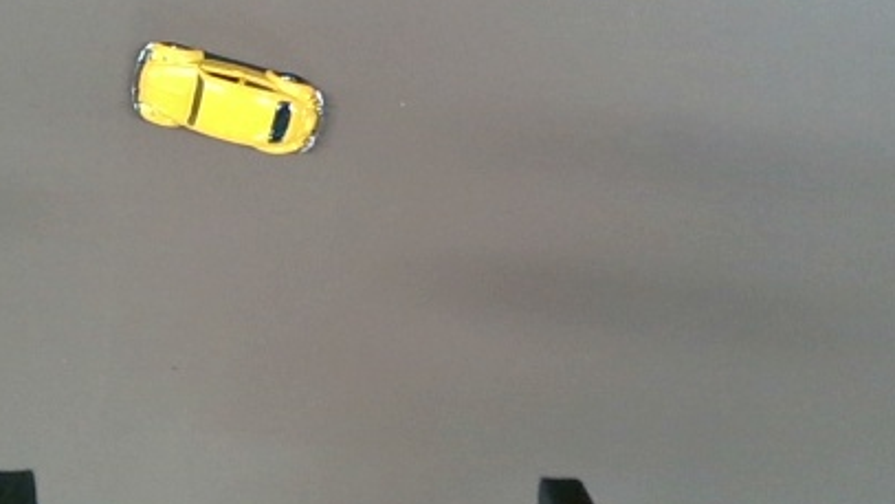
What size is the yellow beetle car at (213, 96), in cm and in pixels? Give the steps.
Real span ~ 11.0 cm
Edges: (135, 76), (320, 124)
Span in the image = sqrt((320 - 135)**2 + (124 - 76)**2) = 191 px
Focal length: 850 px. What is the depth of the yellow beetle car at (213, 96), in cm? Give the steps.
Depth = focal length * real span / span in the image = 850 * 11.0 / 191 = 49.0 cm
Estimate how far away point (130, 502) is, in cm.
59.9
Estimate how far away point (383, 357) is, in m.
0.567
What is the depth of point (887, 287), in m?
0.556
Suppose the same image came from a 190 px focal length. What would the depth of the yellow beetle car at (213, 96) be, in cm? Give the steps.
Depth = focal length * real span / span in the image = 190 * 11.0 / 191 = 10.9 cm
